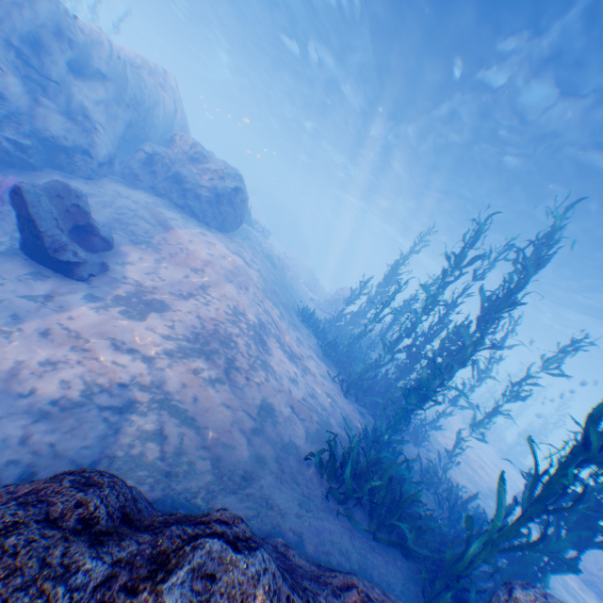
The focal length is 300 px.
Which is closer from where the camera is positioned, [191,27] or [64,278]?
[64,278]

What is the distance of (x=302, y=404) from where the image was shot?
707cm

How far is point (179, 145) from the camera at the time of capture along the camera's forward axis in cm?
1405

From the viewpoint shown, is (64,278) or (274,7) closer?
(64,278)

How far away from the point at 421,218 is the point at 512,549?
3043 centimetres

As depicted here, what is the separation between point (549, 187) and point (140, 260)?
18.4 m

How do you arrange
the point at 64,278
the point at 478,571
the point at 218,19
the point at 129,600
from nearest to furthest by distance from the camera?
the point at 129,600
the point at 478,571
the point at 64,278
the point at 218,19

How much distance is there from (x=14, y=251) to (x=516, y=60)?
1644cm

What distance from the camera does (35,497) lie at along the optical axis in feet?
6.61

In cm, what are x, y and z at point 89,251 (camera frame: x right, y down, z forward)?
(-539, -128, 768)

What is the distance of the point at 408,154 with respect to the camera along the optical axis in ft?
70.7

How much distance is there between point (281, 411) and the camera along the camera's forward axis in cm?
621

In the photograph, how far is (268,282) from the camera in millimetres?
13297

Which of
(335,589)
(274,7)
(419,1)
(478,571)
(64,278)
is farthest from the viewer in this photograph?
(274,7)

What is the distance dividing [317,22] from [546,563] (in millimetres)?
22914

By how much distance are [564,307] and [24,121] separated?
3464 cm

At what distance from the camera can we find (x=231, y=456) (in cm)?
459

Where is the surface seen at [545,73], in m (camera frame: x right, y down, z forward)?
(8.47, -7.91, 10.48)

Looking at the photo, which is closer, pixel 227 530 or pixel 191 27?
pixel 227 530

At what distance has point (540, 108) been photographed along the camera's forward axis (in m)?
11.7

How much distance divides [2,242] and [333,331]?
44.4 ft

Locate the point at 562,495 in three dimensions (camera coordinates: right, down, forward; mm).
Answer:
(3433, 2542, 3959)

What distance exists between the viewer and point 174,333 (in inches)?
250
